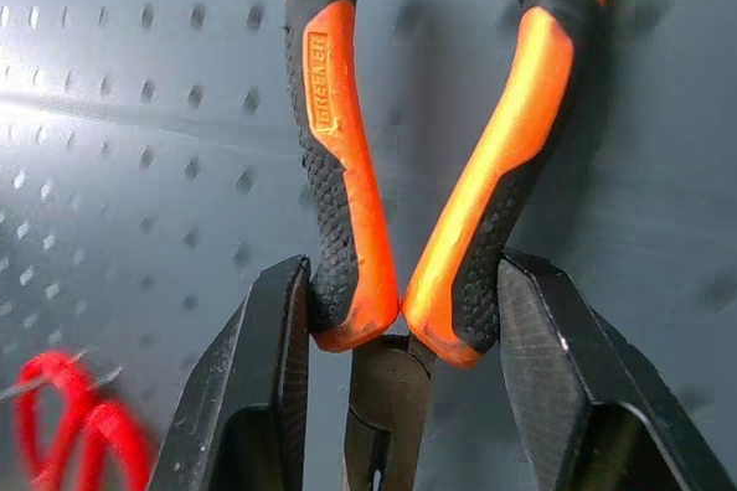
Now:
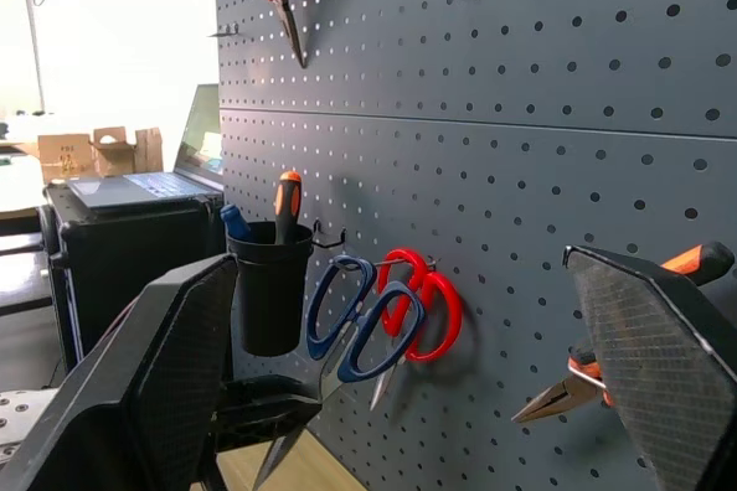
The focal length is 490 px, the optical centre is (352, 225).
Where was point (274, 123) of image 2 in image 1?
out of view
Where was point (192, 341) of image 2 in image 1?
on the gripper
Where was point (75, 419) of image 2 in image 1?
on the gripper
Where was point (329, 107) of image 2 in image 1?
out of view
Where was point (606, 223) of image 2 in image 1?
hidden
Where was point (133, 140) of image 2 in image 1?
out of view
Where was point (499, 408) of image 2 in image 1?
out of view
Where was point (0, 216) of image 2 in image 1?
out of view
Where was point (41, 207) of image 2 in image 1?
out of view
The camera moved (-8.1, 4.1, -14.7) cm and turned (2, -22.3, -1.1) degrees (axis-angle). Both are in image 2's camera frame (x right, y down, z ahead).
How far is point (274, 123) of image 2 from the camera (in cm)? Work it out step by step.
In image 1: out of view, so can't triangulate
Depth by eye ≈ 57.2 cm
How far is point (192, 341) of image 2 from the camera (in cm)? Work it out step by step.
In image 1: it moves with the camera, so can't triangulate
Depth by eye ≈ 7.9 cm
